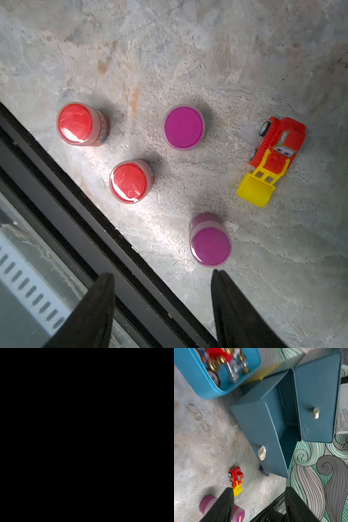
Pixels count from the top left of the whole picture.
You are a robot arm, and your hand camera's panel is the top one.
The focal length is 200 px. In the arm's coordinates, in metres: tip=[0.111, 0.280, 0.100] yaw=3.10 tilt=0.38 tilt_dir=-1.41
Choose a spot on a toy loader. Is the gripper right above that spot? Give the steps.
Toy loader: pixel (273, 157)
Spot straight below the gripper: (166, 218)
Error right in the image: about 0.086 m
Error up in the image: about 0.057 m
Image right, in the arm's axes = (cos(yaw), sin(yaw)) = (cos(3.10), sin(3.10)) = (-0.999, 0.042)
Image up, in the arm's axes = (-sin(yaw), cos(yaw)) = (-0.042, -0.999)
Move = error right * image right + error up * image up = 0.086 * (-0.999, 0.042) + 0.057 * (-0.042, -0.999) = (-0.088, -0.053) m
Target = tip + move = (0.111, 0.280) + (-0.088, -0.053) = (0.023, 0.227) m
Distance to move = sqrt((-0.088)^2 + (-0.053)^2) = 0.103 m
Lined up (within 0.02 m)? 0.103 >= 0.02, so no
